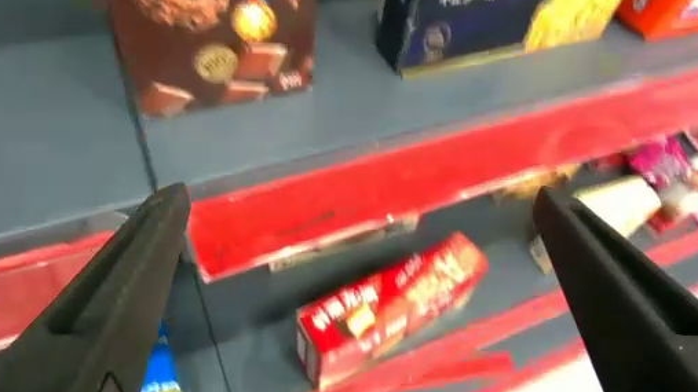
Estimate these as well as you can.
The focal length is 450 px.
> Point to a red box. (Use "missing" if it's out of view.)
(x=391, y=308)
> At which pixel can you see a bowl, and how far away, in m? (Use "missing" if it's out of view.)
missing
